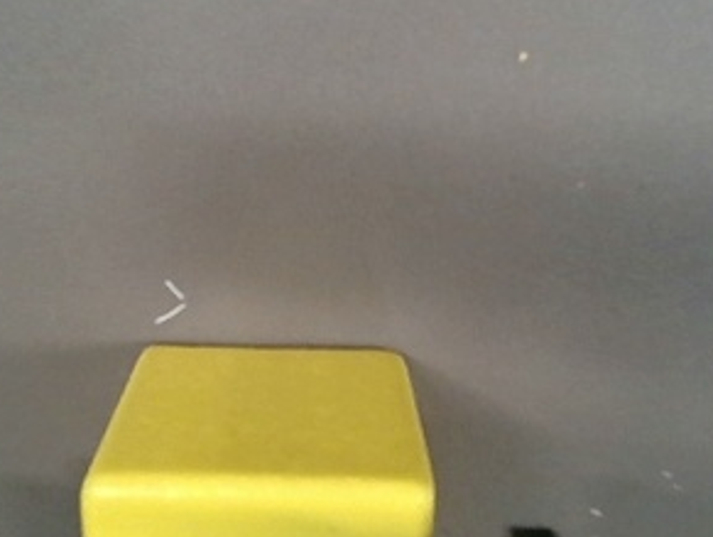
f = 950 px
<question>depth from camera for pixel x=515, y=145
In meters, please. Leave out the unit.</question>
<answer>0.169</answer>
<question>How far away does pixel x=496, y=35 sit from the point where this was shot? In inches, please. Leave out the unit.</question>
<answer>6.4</answer>
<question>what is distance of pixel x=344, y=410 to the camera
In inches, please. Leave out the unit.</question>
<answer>6.2</answer>
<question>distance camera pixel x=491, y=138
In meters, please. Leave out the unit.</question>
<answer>0.169</answer>
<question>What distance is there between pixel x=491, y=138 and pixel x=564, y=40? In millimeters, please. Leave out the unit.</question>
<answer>21</answer>
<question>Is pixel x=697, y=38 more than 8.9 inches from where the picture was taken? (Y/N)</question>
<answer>N</answer>
